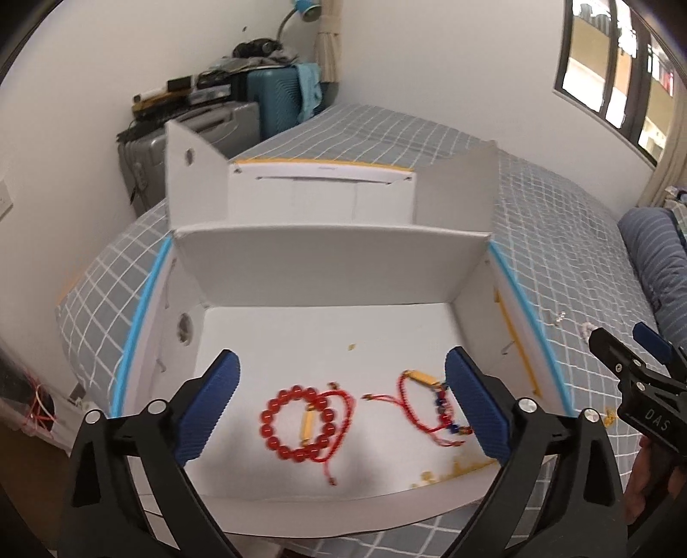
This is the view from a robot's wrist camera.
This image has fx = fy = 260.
Point 370,426 is at a depth of 231 millimeters.
The estimated distance from point 357,246 to point 463,371 is 182 millimeters.
Looking at point 463,371 and point 194,232, what sits nearer the lens is point 463,371.
From point 532,310 to point 494,404 it is 185 millimeters.
The image puts point 357,246 at a depth of 255 millimeters.
In camera coordinates, point 494,404 has a depth of 66 millimeters.
